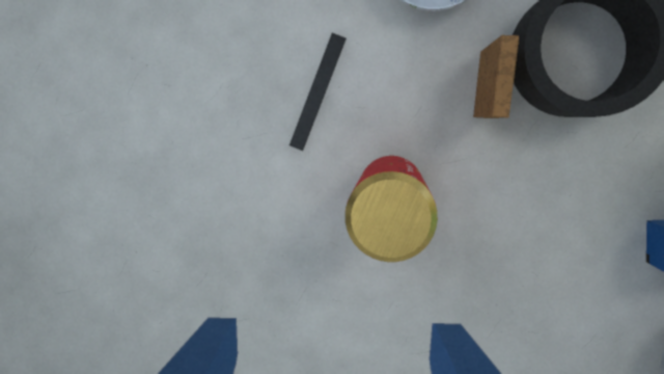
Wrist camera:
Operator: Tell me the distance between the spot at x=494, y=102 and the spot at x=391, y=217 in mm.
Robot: 109
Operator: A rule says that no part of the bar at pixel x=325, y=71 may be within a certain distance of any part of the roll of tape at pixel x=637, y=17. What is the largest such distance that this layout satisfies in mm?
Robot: 128
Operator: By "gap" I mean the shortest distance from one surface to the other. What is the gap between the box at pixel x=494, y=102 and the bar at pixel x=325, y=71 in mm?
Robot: 107
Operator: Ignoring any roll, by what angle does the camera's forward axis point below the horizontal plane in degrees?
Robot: 79
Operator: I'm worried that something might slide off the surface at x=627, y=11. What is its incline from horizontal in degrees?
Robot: 90
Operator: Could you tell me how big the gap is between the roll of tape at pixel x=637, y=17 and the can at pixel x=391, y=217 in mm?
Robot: 99
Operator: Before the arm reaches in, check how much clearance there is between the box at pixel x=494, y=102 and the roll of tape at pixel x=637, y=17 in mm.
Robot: 11
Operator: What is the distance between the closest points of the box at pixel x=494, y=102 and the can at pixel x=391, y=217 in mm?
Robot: 60
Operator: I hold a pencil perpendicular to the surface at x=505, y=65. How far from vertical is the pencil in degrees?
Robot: 0
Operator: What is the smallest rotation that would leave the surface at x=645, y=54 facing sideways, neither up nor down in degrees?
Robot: 0
